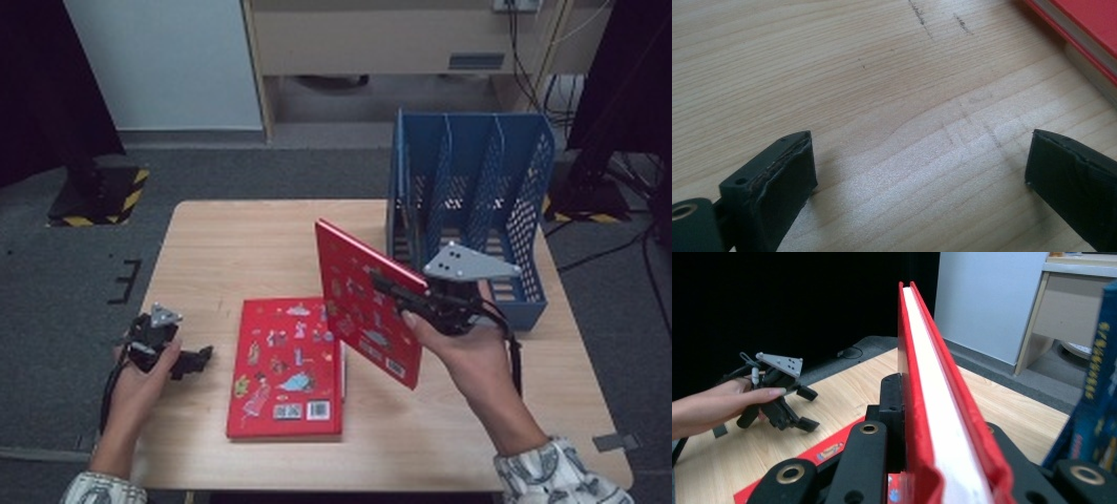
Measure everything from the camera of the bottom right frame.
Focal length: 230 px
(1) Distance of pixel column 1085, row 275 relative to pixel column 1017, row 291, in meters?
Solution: About 0.312 meters.
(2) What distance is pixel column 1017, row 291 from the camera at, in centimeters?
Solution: About 135.0 centimeters.
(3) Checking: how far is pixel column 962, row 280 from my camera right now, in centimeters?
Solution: About 159.5 centimeters.
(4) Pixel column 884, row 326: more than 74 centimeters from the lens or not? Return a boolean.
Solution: True
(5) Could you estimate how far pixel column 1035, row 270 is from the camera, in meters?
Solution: About 1.237 meters.
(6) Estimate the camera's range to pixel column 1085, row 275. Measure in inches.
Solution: About 43.6 inches.
